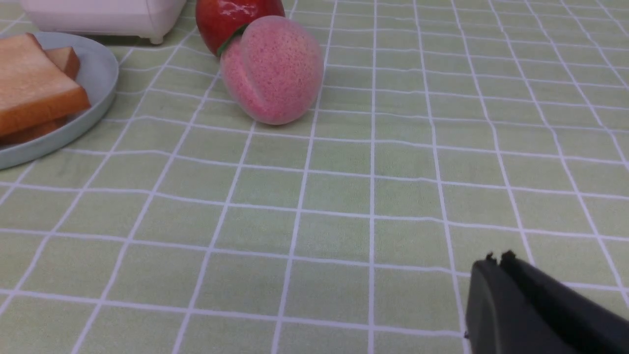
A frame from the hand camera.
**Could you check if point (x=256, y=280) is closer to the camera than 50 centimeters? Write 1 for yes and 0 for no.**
1

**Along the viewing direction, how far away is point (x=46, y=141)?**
Depth: 31.7 centimeters.

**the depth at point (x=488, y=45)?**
48.5 centimeters, roughly.

